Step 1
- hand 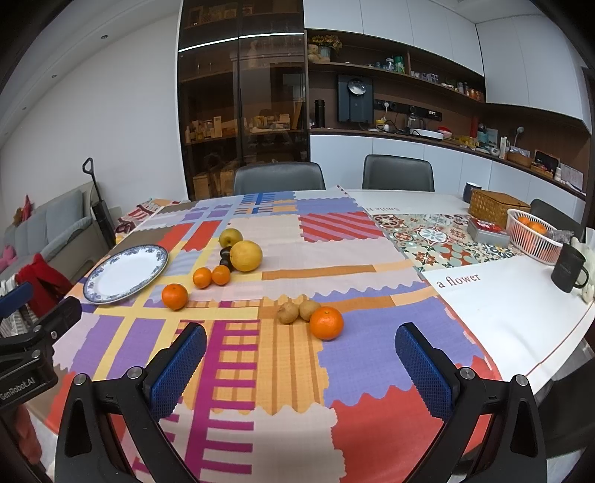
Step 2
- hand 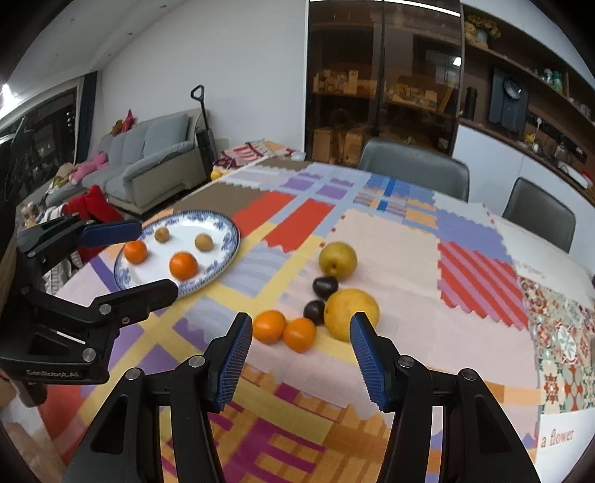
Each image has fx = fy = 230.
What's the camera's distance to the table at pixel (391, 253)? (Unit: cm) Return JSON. {"estimate_cm": 33}
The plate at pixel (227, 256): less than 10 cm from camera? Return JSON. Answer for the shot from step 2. {"estimate": false}
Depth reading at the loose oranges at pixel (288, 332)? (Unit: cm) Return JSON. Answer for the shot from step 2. {"estimate_cm": 21}
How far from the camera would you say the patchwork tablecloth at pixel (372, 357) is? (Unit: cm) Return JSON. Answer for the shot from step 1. {"estimate_cm": 23}
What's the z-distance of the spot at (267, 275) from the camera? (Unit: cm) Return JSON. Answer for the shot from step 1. {"estimate_cm": 37}
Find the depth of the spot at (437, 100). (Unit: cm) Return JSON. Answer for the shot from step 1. {"estimate_cm": 138}
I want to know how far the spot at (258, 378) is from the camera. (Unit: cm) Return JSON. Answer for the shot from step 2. {"estimate_cm": 19}
